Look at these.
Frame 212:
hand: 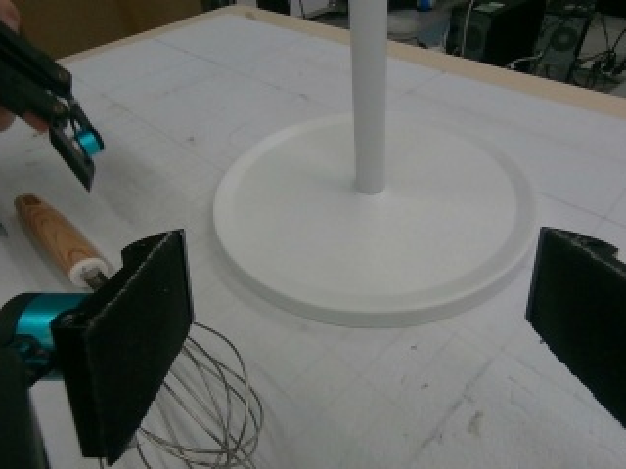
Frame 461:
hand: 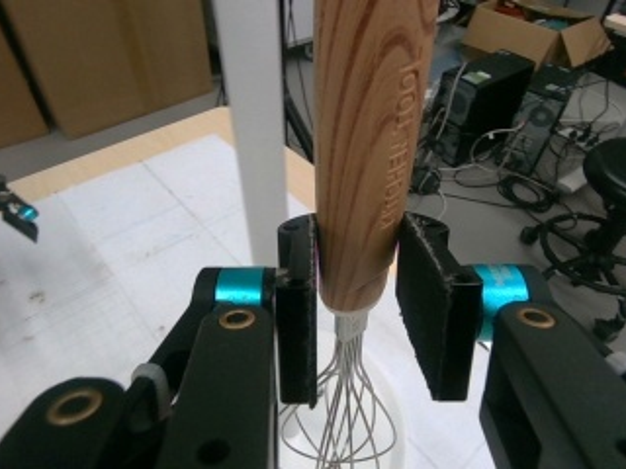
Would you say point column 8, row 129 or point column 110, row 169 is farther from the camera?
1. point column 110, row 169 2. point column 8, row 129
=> 2. point column 8, row 129
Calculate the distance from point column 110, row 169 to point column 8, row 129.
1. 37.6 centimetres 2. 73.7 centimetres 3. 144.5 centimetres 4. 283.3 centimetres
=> 3. 144.5 centimetres
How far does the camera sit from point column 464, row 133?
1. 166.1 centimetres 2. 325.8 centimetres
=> 1. 166.1 centimetres
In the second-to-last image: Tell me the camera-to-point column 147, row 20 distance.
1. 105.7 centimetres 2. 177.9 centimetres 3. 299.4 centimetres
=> 2. 177.9 centimetres
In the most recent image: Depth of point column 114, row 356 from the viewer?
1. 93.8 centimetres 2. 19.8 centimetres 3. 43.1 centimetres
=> 3. 43.1 centimetres
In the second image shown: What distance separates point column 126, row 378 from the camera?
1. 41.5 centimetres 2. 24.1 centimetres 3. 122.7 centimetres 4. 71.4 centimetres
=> 1. 41.5 centimetres
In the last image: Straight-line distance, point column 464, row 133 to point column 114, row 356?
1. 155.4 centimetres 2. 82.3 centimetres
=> 1. 155.4 centimetres
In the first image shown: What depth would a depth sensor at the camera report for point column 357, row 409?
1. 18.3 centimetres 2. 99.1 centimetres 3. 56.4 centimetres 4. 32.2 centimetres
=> 1. 18.3 centimetres
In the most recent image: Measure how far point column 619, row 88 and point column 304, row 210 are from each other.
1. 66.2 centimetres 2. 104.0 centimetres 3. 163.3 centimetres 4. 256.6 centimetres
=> 4. 256.6 centimetres
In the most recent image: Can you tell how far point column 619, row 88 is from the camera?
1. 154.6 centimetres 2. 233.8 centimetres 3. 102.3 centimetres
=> 2. 233.8 centimetres
